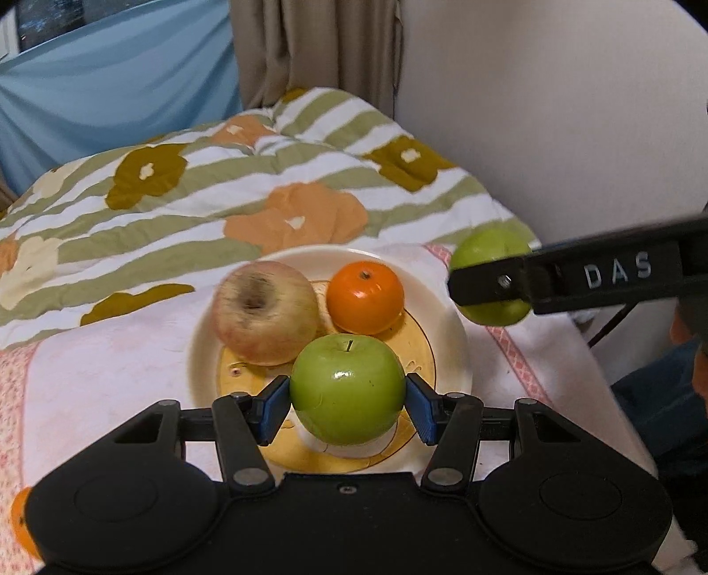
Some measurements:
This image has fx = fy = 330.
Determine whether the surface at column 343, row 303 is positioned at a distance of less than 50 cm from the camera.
Yep.
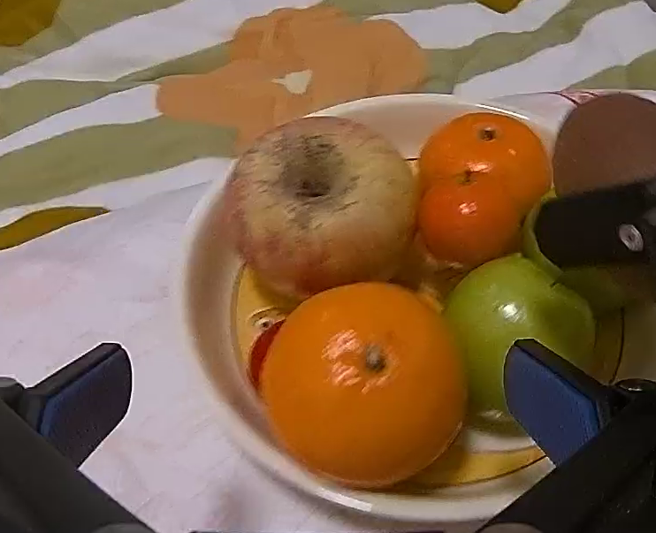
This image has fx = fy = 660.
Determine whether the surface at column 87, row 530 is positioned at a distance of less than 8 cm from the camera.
Yep.
